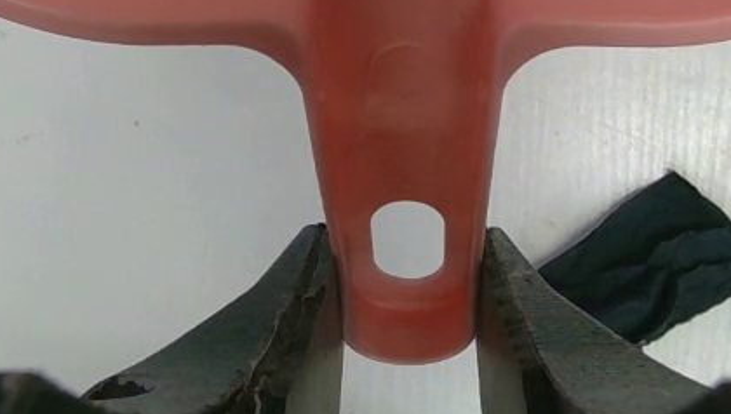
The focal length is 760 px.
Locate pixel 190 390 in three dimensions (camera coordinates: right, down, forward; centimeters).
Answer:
(-1.6, 1.7, 7.4)

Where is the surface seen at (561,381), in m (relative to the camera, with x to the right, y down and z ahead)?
(0.019, 0.017, 0.074)

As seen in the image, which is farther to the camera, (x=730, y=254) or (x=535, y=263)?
(x=535, y=263)

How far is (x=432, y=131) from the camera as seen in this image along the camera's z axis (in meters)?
0.105

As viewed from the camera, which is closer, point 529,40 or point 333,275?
point 529,40

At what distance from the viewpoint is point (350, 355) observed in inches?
12.57

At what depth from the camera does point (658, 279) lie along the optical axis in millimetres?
274

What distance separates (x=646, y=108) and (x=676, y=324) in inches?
3.24

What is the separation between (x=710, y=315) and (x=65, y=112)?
281mm

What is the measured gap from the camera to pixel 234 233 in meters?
0.324

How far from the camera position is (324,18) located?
9.8 centimetres

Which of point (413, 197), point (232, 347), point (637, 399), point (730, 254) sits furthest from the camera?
point (730, 254)

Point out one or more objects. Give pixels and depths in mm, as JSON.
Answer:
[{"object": "black scrap", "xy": [657, 258], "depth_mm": 275}]

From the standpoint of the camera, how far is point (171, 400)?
2.76 inches

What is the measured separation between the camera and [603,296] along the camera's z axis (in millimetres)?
277

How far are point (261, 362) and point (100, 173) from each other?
27.5 centimetres

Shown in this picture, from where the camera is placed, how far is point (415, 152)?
107 millimetres

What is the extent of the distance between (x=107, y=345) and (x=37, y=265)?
0.156 feet
